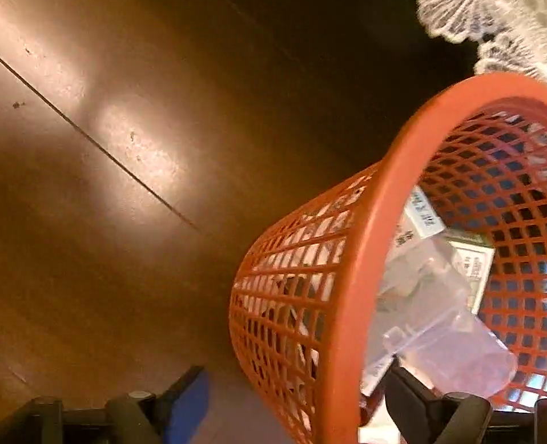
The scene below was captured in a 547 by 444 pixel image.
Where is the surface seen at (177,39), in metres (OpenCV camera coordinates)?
(-0.063, -0.119, 0.254)

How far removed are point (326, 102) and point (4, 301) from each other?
0.243 metres

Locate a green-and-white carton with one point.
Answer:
(474, 261)

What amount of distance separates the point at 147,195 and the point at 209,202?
3.8 cm

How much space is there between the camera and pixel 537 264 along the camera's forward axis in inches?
8.62

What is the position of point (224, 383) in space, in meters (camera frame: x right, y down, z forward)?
(-0.033, 0.103, 0.258)

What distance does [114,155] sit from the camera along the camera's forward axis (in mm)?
242

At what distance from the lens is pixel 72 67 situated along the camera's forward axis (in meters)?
0.231

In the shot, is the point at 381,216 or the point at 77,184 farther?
the point at 77,184

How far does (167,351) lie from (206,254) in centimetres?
6.5

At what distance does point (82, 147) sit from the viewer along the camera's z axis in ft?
0.770

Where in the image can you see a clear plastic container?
(437, 330)

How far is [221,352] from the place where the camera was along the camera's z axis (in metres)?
0.259

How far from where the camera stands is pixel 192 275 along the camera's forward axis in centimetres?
25.5

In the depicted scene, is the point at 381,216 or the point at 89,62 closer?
the point at 381,216

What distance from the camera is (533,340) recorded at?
0.219 m

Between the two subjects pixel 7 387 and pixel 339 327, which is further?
pixel 7 387

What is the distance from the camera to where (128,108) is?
0.800 feet

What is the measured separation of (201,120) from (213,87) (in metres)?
0.024
